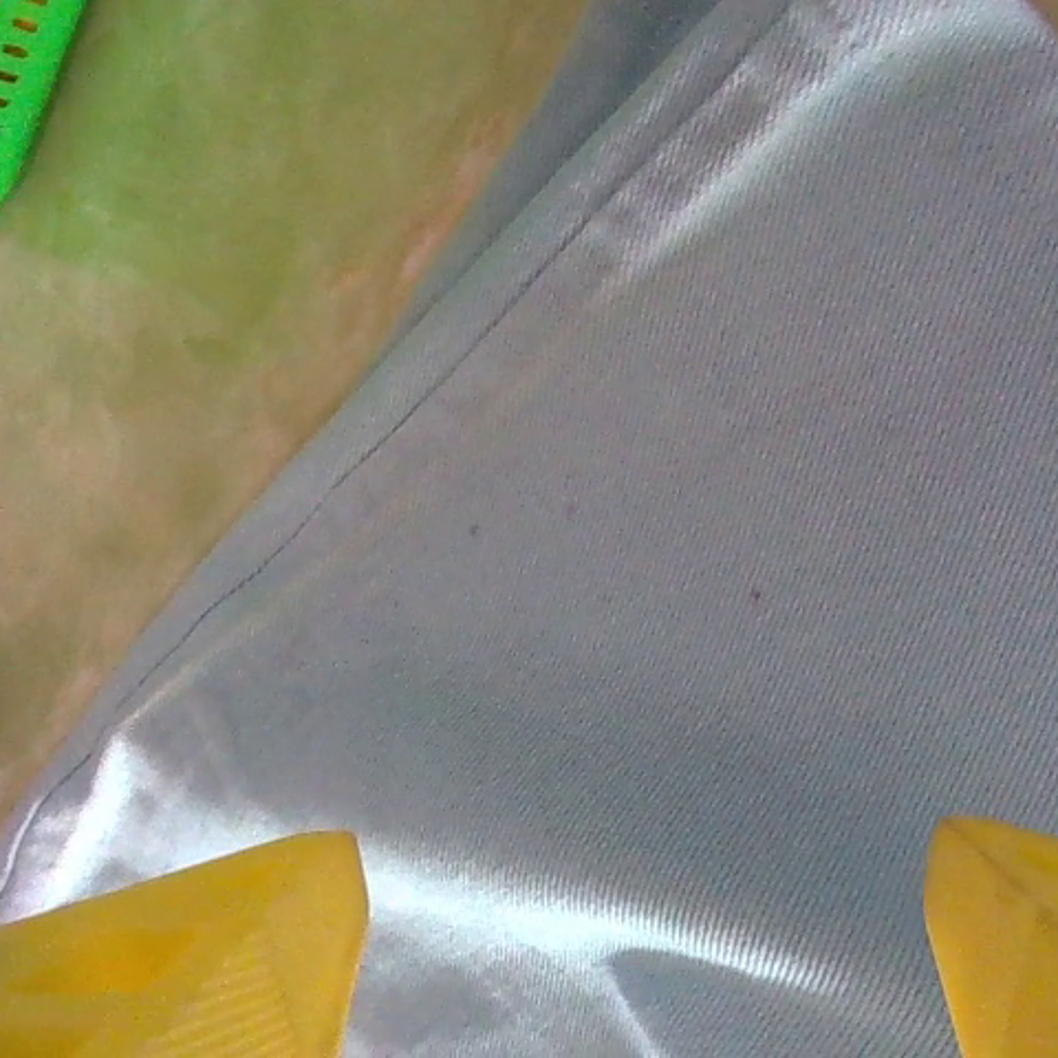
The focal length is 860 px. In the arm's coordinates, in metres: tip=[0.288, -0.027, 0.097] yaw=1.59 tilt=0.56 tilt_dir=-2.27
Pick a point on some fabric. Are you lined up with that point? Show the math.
Fabric: at (847, 479)
Going straight down, the gripper lands at: (825, 683)
Offset right in the image ≈ 0.005 m
Offset up in the image ≈ 0.040 m
Image right, in the arm's axes = (cos(yaw), sin(yaw)) = (cos(1.59), sin(1.59)) = (-0.019, 1.000)
Image up, in the arm's axes = (-sin(yaw), cos(yaw)) = (-1.000, -0.019)
Move = offset right × image right + offset up × image up = 0.005 × (-0.019, 1.000) + 0.040 × (-1.000, -0.019) = (-0.040, 0.004) m
Goal = tip + move = (0.288, -0.027) + (-0.040, 0.004) = (0.248, -0.023) m
Length of the move = √((-0.040)² + 0.004²) = 0.040 m
Lined up (within 0.02 m)? 0.040 ≥ 0.02, so no
